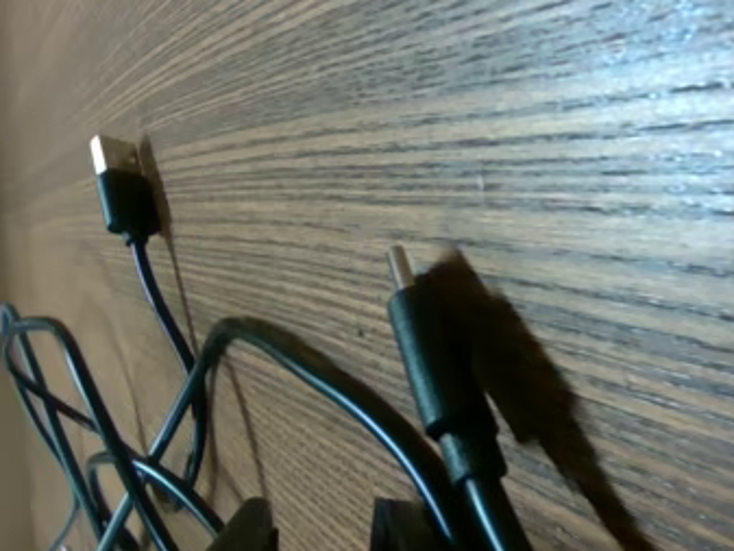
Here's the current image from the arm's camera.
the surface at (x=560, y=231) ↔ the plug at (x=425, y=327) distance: 0.019 metres
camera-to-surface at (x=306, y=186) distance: 0.110 metres
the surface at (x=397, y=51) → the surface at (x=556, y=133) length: 0.027 metres
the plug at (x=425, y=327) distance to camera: 0.079 metres
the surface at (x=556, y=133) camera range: 0.067 metres
